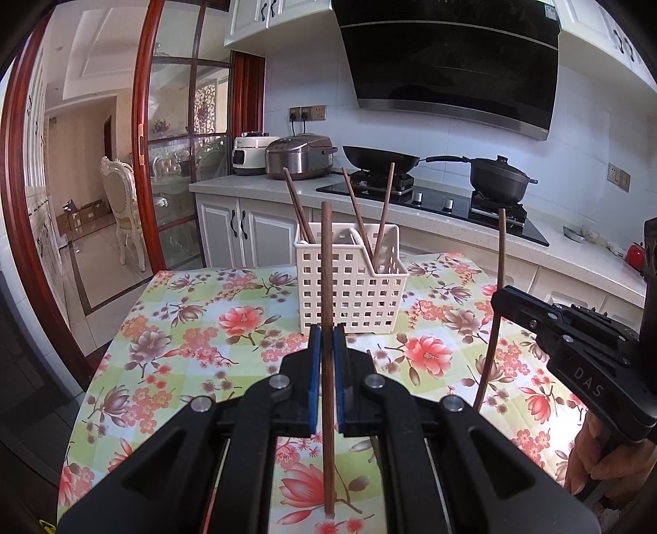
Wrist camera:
[INFO] sensor-to-spot at (395, 159) distance: 77.1 cm.
[INFO] the spot at (272, 371) depth: 29.6 cm.
[INFO] closest between the spot at (483, 408) and the spot at (218, 109): The spot at (483, 408).
[INFO] nearest to cam (the spot at (159, 289)|the spot at (295, 378)): The spot at (295, 378).
[INFO] camera depth of the spot at (324, 152): 107.0 cm.
[INFO] the spot at (218, 109) → the spot at (324, 152) length: 79.3 cm.
